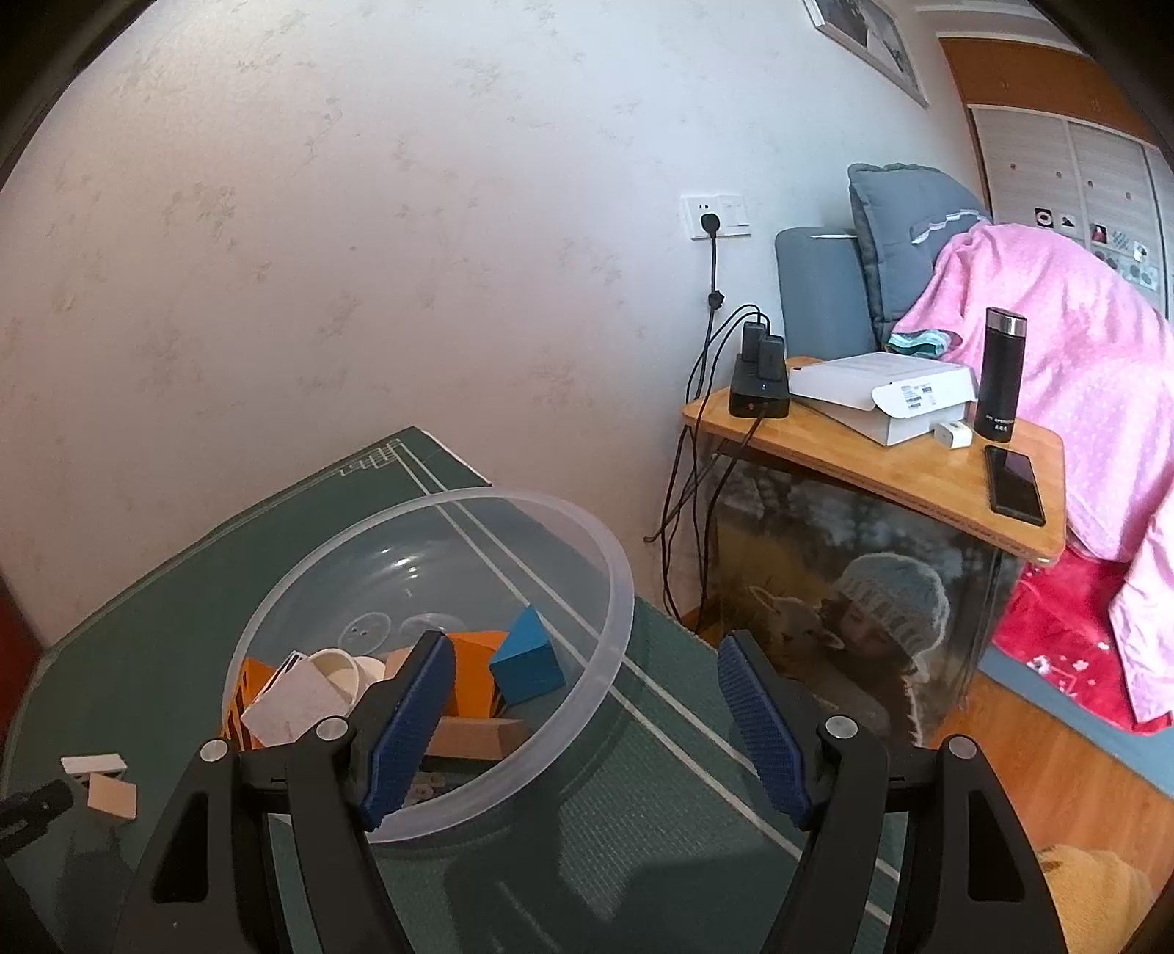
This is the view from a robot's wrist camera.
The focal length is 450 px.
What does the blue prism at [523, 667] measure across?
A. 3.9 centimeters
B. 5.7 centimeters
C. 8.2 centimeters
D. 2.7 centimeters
D.

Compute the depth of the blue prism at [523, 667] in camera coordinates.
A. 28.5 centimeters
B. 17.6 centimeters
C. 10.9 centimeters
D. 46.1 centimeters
B.

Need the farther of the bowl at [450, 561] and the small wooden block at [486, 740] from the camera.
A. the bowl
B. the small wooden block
A.

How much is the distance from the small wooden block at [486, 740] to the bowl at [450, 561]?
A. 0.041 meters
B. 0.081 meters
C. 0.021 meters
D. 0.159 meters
D.

